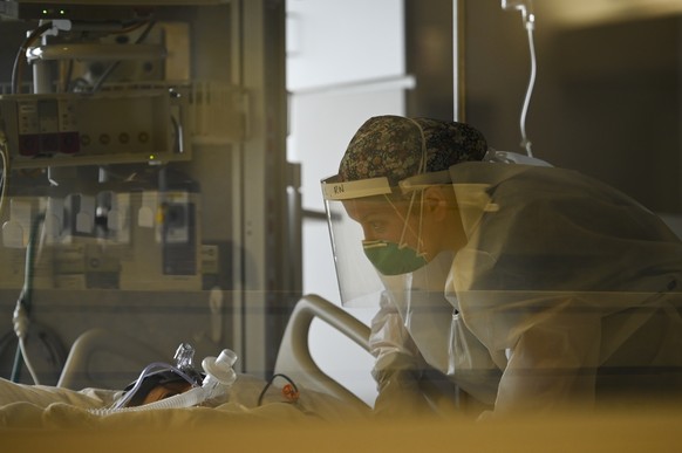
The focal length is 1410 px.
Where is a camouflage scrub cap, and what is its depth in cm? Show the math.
Pixel: (406, 148)
Edge pixels: (343, 156), (484, 138)
Span in pixels = √((484 − 343)² + (156 − 138)²) = 142 px
True span ≈ 25.1 cm
Distance from the camera = focal length × true span ÷ span in pixels = 1410 × 25.1 ÷ 142 = 249.2 cm
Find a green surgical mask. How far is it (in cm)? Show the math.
Pixel: (393, 258)
Edge pixels: (362, 247), (424, 265)
Span in pixels = √((424 − 362)² + (265 − 247)²) = 65 px
True span ≈ 11.5 cm
Distance from the camera = focal length × true span ÷ span in pixels = 1410 × 11.5 ÷ 65 = 249.5 cm
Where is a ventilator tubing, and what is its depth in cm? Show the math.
Pixel: (195, 395)
Edge pixels: (95, 413), (233, 370)
Span in pixels = √((233 − 95)² + (413 − 370)²) = 145 px
True span ≈ 25.5 cm
Distance from the camera = focal length × true span ÷ span in pixels = 1410 × 25.5 ÷ 145 = 248.0 cm
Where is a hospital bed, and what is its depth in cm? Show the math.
Pixel: (285, 359)
Edge pixels: (67, 359), (367, 343)
Span in pixels = √((367 − 67)² + (359 − 343)²) = 300 px
True span ≈ 58.7 cm
Distance from the camera = focal length × true span ÷ span in pixels = 1410 × 58.7 ÷ 300 = 275.9 cm
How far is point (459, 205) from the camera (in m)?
2.397
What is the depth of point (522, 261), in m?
2.304
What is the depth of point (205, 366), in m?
2.501
